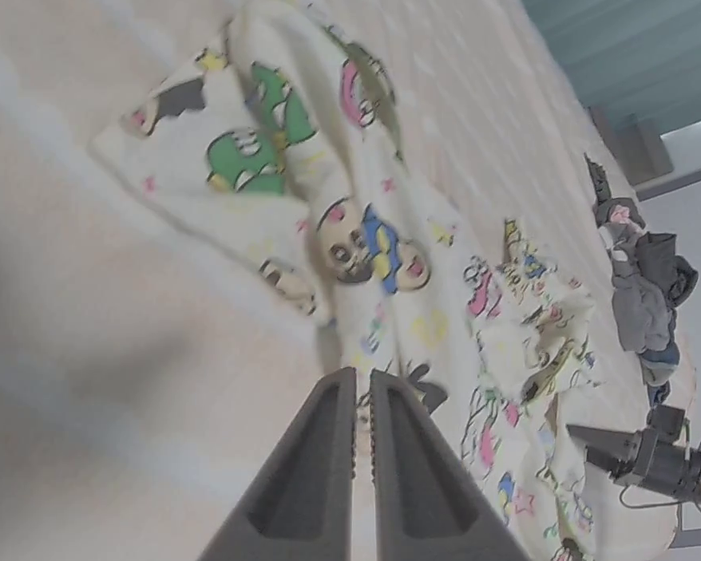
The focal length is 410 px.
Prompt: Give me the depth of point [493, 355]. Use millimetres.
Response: I'd say 317 millimetres.

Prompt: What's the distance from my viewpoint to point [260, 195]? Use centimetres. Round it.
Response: Roughly 20 centimetres.

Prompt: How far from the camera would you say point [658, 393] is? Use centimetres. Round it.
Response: Looks like 95 centimetres.

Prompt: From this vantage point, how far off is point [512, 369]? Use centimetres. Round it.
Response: Somewhere near 33 centimetres.

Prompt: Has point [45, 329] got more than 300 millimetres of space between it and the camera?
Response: no

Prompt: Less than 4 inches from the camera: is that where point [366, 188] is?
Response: no

